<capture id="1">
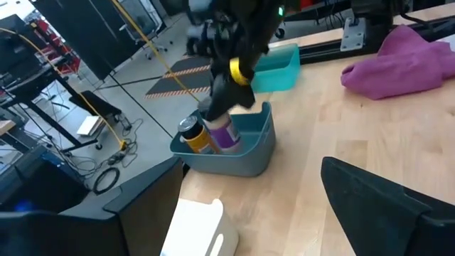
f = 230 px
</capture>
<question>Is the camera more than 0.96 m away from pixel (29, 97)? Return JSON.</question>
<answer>{"value": true}</answer>
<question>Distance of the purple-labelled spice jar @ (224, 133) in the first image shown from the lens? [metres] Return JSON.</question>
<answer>{"value_m": 0.4}</answer>
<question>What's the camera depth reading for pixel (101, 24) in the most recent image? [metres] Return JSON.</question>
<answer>{"value_m": 4.8}</answer>
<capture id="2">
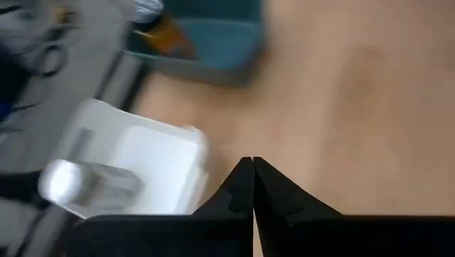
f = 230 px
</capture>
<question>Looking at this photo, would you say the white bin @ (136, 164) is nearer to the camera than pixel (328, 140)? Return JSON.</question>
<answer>{"value": false}</answer>
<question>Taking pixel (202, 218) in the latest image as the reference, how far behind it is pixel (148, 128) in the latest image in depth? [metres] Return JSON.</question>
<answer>{"value_m": 0.3}</answer>
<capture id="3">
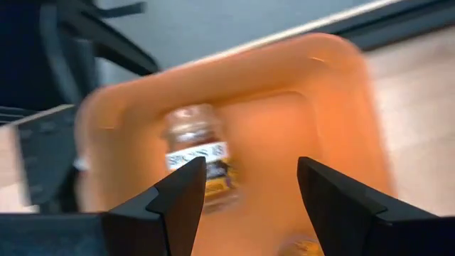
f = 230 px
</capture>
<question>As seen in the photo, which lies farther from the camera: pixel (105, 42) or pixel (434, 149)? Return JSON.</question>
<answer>{"value": "pixel (105, 42)"}</answer>
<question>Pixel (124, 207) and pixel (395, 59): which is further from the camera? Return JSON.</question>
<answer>{"value": "pixel (395, 59)"}</answer>
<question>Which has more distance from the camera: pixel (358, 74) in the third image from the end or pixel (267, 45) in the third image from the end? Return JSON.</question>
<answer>{"value": "pixel (358, 74) in the third image from the end"}</answer>
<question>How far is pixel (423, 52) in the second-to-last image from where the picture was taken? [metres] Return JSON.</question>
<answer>{"value_m": 0.3}</answer>
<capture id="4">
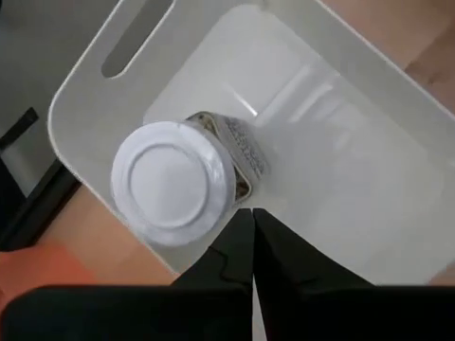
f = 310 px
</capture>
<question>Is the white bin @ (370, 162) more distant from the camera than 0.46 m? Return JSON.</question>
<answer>{"value": false}</answer>
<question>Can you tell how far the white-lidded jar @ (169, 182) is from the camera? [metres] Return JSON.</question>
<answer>{"value_m": 0.1}</answer>
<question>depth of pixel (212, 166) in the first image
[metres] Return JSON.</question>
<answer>{"value_m": 0.4}</answer>
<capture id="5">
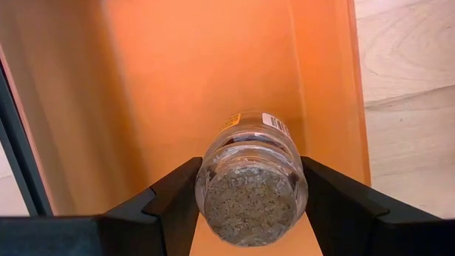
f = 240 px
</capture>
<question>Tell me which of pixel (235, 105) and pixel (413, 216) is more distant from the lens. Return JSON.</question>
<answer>{"value": "pixel (235, 105)"}</answer>
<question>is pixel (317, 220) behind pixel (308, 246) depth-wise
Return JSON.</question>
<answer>{"value": false}</answer>
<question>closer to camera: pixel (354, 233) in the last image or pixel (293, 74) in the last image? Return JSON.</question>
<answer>{"value": "pixel (354, 233) in the last image"}</answer>
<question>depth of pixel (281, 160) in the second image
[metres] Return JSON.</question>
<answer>{"value_m": 0.3}</answer>
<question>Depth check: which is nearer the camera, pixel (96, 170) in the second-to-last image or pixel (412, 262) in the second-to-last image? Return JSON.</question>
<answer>{"value": "pixel (96, 170) in the second-to-last image"}</answer>
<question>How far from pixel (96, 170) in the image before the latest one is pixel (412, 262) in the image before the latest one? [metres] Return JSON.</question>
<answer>{"value_m": 0.2}</answer>
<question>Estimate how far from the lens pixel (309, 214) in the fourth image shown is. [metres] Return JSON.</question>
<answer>{"value_m": 0.2}</answer>
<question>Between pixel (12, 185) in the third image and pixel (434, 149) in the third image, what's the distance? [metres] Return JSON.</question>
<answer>{"value_m": 0.3}</answer>
